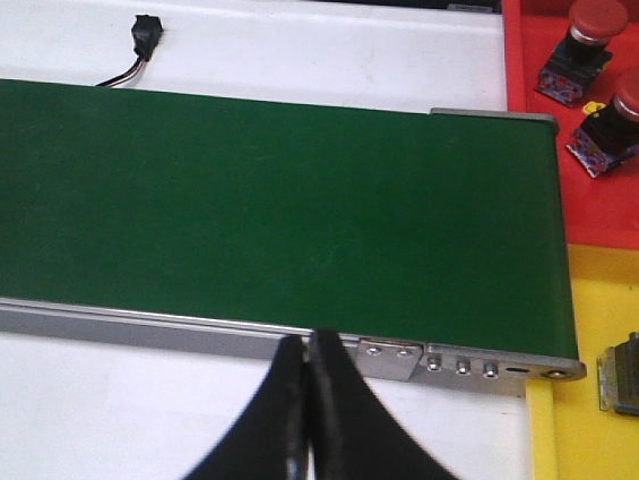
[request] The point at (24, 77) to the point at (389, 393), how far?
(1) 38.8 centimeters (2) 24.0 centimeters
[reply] 1
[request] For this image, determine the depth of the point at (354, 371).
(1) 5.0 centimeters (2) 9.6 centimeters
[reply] 2
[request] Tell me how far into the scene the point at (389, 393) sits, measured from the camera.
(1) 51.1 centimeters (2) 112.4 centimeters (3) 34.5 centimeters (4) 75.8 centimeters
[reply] 3
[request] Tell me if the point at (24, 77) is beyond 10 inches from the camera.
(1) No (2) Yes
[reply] 2
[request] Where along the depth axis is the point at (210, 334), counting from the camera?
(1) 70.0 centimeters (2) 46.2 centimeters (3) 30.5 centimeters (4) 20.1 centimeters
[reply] 3
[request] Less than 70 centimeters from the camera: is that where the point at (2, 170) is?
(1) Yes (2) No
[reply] 1
